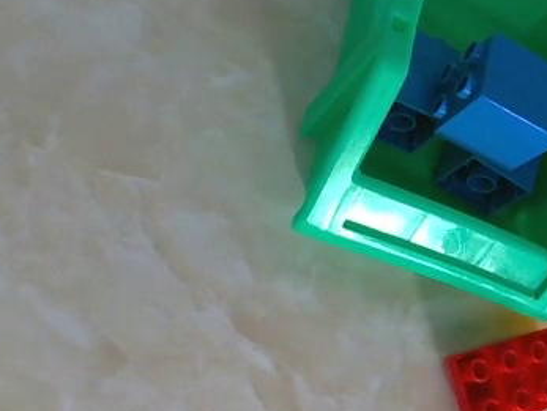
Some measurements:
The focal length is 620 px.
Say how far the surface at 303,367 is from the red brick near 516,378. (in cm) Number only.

8.8

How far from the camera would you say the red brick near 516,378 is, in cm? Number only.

24.5

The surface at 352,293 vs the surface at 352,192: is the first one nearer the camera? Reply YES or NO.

NO.

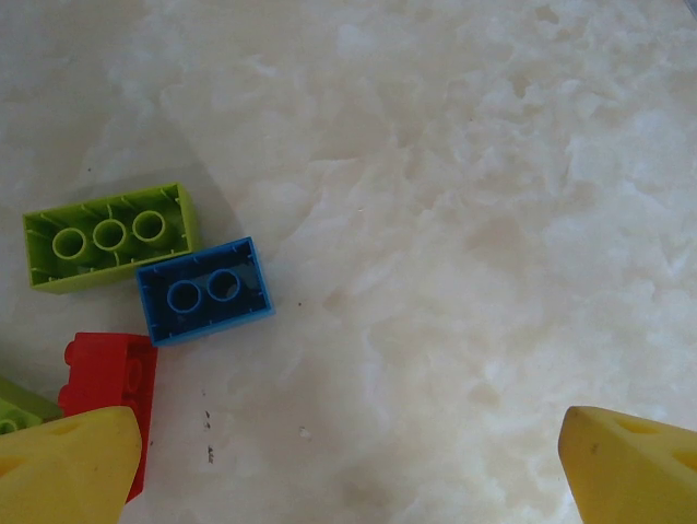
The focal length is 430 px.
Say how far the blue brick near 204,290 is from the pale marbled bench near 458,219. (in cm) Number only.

12.1

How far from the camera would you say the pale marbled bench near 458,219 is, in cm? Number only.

20.8

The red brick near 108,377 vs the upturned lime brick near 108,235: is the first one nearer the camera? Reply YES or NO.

YES.

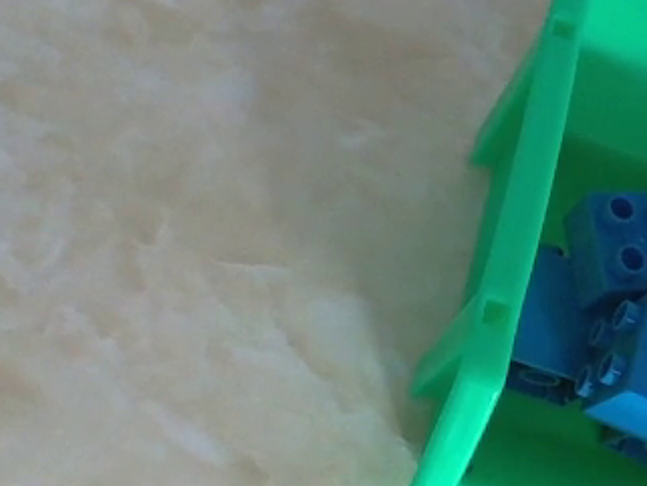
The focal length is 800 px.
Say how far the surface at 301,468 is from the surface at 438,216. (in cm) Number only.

10.1

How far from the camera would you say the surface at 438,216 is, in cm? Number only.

28.3

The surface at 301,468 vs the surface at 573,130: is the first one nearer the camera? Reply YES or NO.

YES.

